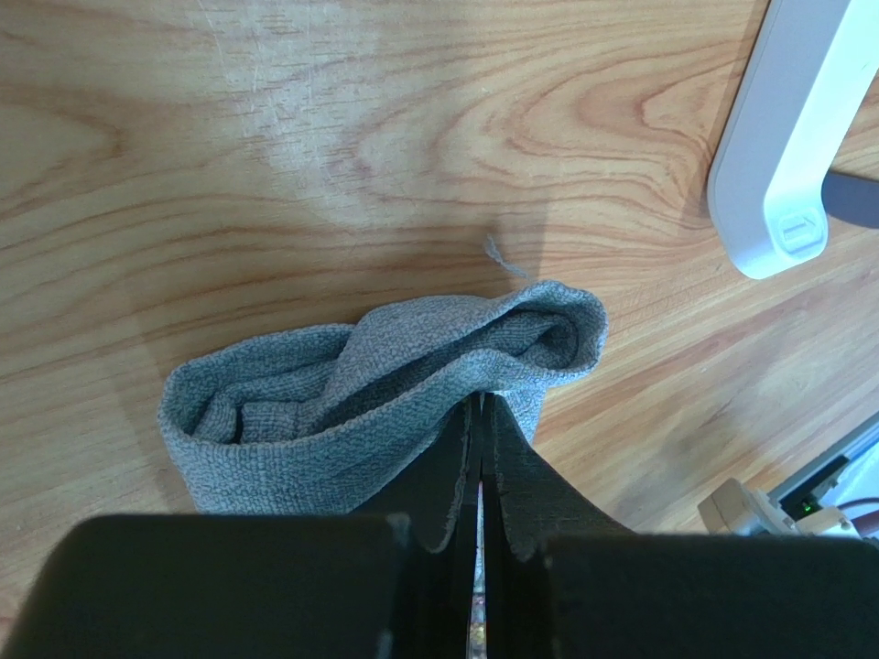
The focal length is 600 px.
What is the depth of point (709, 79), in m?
0.15
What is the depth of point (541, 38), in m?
0.11
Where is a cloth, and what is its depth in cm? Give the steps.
Position in the image: (304, 413)
Opposite edges: (171, 456), (600, 351)
Span in the image = √((600 − 171)² + (456 − 351)²) = 442 px
Actual span ≈ 9.2 cm
Distance from the camera = focal length × actual span / span in the image = 600 × 9.2 / 442 = 12.5 cm
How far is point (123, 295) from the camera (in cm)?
9.4
